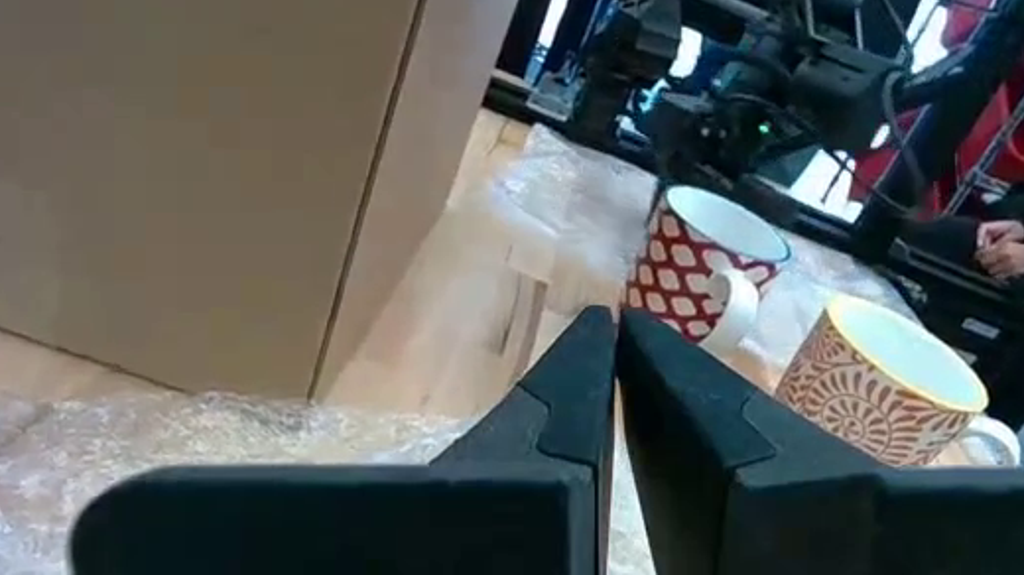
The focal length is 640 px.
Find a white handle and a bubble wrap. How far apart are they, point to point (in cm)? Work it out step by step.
White handle: pixel (727, 288), depth ≈ 34.6 cm
Bubble wrap: pixel (24, 457), depth ≈ 21.5 cm
Gap in the image plane ≈ 27.7 cm
Depth gap = 34.6 - 21.5 = 13.1 cm
Straight-line distance = √(gap in the image plane² + depth gap²) = √(27.7² + 13.1²) = 30.6 cm
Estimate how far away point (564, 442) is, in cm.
6.2
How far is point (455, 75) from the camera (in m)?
0.280
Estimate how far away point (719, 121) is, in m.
0.535
